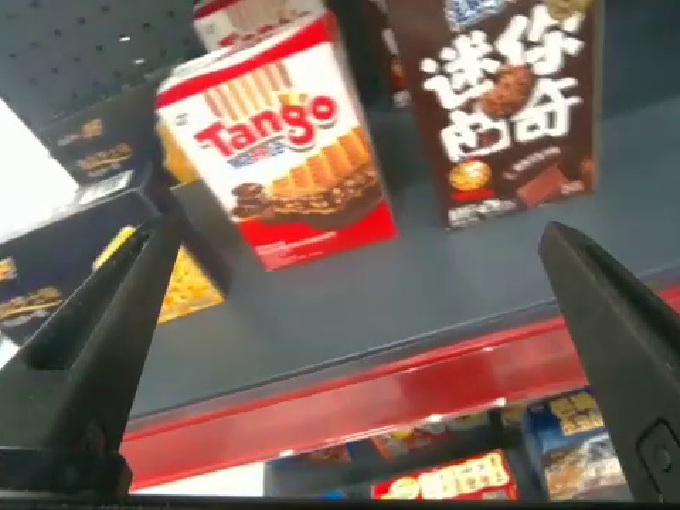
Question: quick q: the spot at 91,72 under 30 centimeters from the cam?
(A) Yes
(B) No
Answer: (B)

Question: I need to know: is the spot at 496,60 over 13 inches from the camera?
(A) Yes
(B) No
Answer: (B)

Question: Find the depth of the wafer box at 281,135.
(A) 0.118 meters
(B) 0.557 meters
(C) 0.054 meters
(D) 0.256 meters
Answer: (D)

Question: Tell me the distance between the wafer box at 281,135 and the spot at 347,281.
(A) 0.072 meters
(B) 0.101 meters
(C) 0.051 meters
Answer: (B)

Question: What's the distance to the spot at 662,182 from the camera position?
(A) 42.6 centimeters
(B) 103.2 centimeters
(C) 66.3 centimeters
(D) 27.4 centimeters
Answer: (D)

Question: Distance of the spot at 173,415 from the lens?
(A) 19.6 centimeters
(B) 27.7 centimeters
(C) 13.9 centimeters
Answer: (B)

